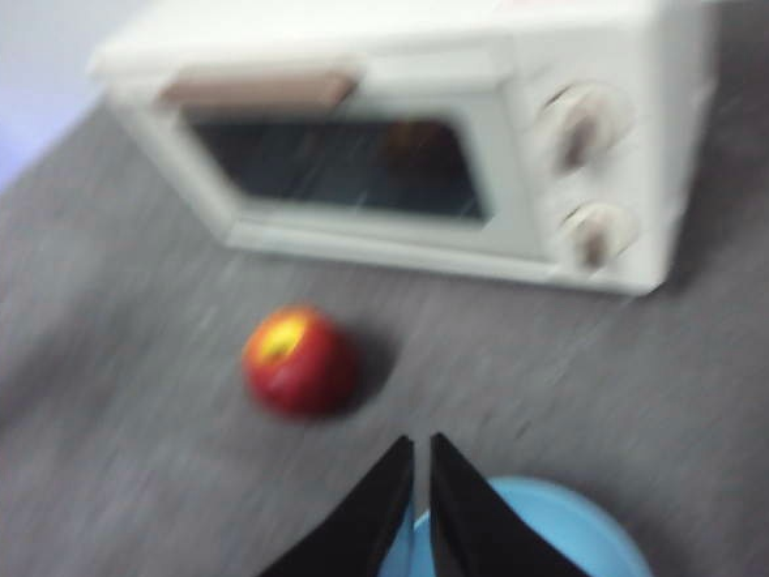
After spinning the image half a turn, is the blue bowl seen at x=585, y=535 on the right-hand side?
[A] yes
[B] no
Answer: [B] no
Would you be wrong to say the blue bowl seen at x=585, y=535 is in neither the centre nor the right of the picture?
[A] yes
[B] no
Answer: [A] yes
